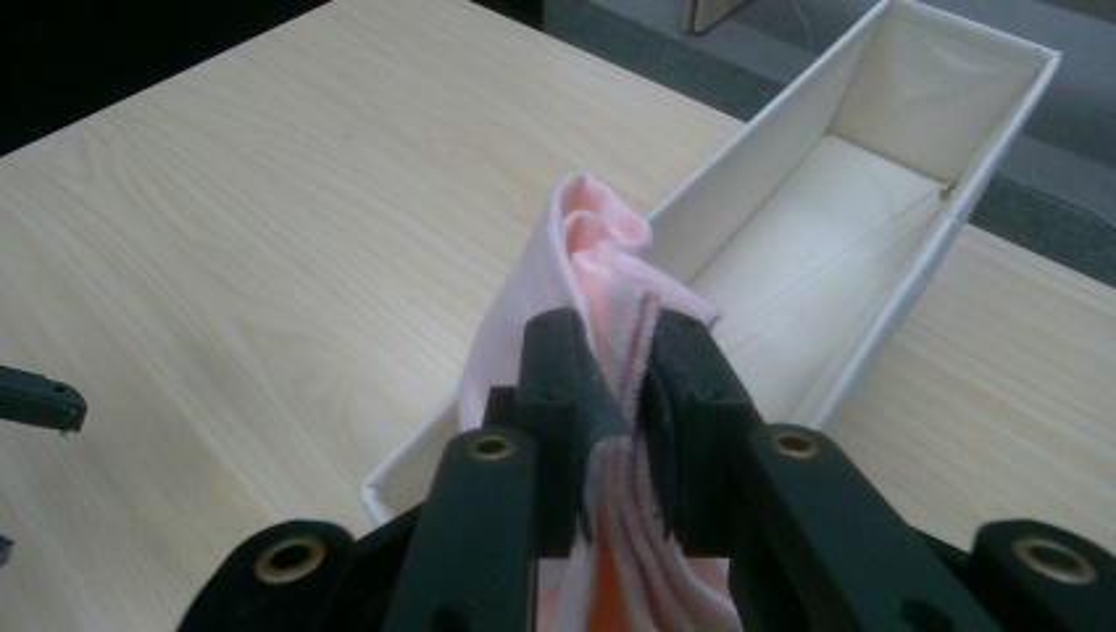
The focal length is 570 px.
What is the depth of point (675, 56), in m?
1.57
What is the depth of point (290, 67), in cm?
49.4
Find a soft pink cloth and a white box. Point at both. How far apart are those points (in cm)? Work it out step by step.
Soft pink cloth: at (625, 585), depth ≈ 8.9 cm
White box: at (806, 230), depth ≈ 34.6 cm
Difference in the image plane ≈ 16.9 cm
Depth difference = 34.6 − 8.9 = 25.7 cm
Distance = √(difference in the image plane² + depth difference²) = √(16.9² + 25.7²) = 30.8 cm
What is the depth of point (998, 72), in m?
0.32
